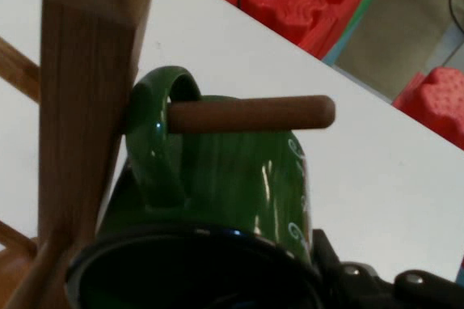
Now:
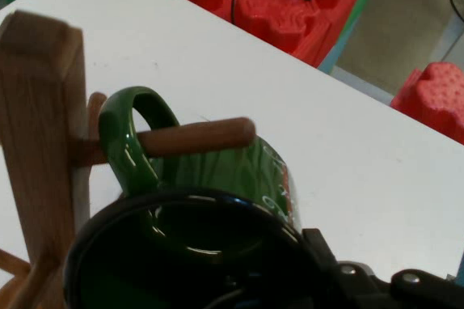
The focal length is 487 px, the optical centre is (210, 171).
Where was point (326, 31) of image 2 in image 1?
[331, 27]
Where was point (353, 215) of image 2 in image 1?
[352, 215]
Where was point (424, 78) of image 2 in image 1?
[428, 82]
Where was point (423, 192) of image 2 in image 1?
[423, 197]
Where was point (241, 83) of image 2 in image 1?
[246, 71]
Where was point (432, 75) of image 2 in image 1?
[437, 79]
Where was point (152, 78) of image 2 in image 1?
[155, 57]
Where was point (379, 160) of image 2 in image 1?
[381, 161]
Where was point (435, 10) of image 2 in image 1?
[435, 17]
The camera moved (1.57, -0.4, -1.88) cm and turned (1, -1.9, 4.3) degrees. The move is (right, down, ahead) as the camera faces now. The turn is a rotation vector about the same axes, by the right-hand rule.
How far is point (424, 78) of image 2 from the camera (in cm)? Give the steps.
Same point in image 1: (428, 82)
Lens distortion: small
Corrected for the turn = (428, 82) rotated by (-1, 1.9, -4.3) degrees = (440, 73)
Shift in x = 440 - 424 = 16 px
Pixels from centre = 440 - 210 = 230 px
Depth = (focal length · move right - pixels from centre · move ahead) / shift = (487 · 1.57 - 230 · (-1.88)) / 16 = (764.59 - (-432.4)) / 16 = 1196.99 / 16 = 74.8 cm
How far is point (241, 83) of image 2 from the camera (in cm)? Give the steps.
Same point in image 1: (246, 71)
Lens distortion: small
Corrected for the turn = (246, 71) rotated by (-1, 1.9, -4.3) degrees = (255, 77)
Shift in x = 255 - 241 = 14 px
Pixels from centre = 255 - 210 = 45 px
Depth = (focal length · move right - pixels from centre · move ahead) / shift = (487 · 1.57 - 45 · (-1.88)) / 14 = (764.59 - (-84.6)) / 14 = 849.19 / 14 = 60.7 cm
